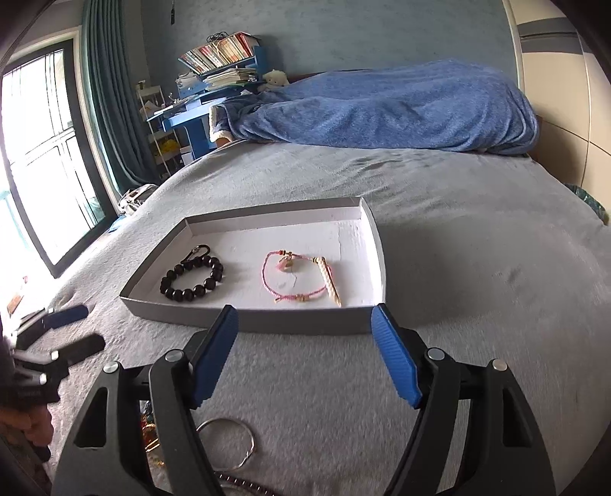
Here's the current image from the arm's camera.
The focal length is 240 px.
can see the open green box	No
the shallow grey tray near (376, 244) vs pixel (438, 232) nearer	shallow grey tray near (376, 244)
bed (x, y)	(477, 237)
